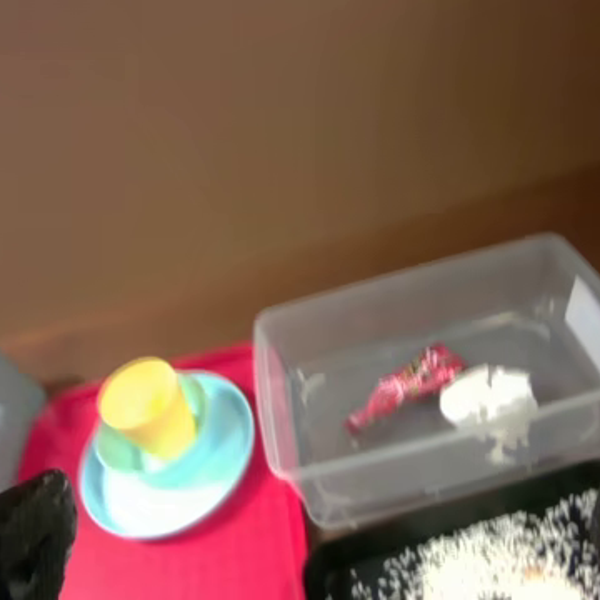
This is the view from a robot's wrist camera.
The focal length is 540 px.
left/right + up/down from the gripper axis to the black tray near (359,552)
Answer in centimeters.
Move 2.0 cm to the right and 30.7 cm down.
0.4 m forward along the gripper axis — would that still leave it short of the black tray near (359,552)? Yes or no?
No.
